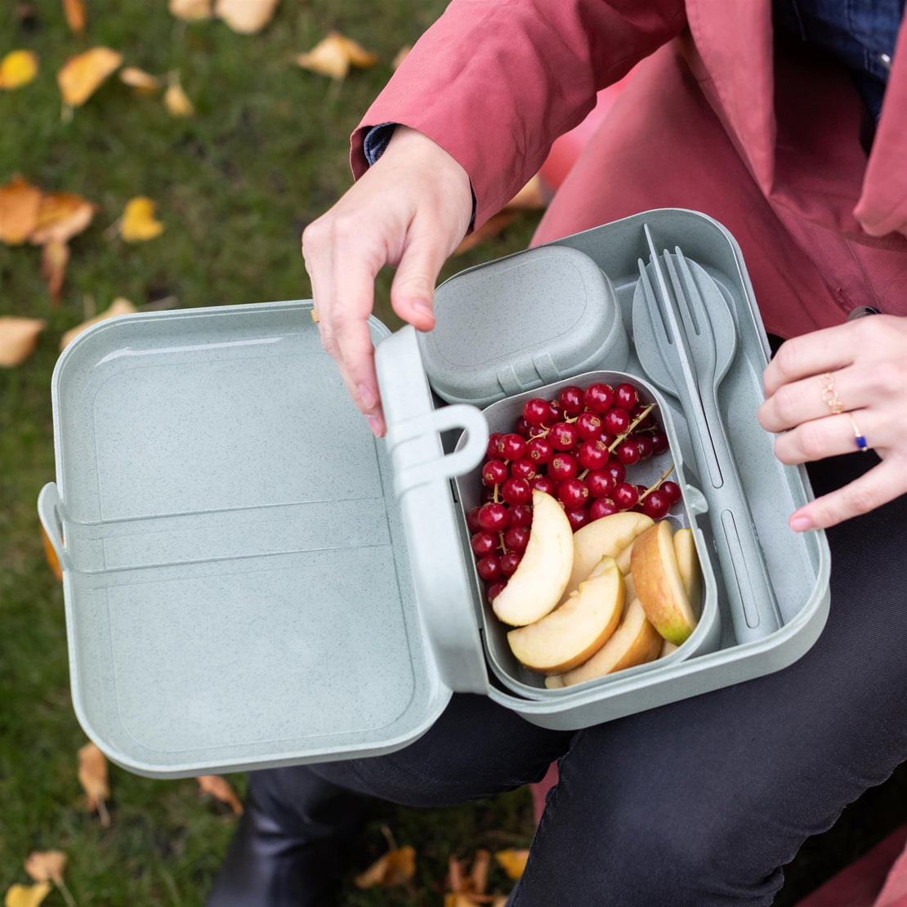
Longest side of the bunch of red currants seen at (566, 471) — how long? Report lengths in centimetres. Answer in JSON. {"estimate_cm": 11.1}
What's the actual width across the plastic latch seen at (444, 461)? Report lengths in centimetres. Answer in JSON. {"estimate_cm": 2.9}
how wide the bunch of red currants seen at (566, 471) is? Report lengths in centimetres. Answer in JSON. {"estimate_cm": 6.7}
